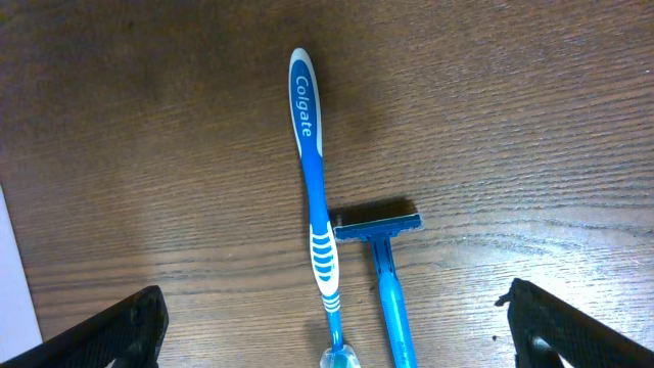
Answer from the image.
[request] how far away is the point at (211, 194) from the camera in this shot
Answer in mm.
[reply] 176
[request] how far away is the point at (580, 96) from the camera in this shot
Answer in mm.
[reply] 139
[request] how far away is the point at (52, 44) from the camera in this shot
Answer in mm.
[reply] 169
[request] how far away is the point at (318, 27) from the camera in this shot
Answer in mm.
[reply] 148
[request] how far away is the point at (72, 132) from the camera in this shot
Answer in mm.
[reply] 180
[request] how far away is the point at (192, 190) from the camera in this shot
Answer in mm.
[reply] 177
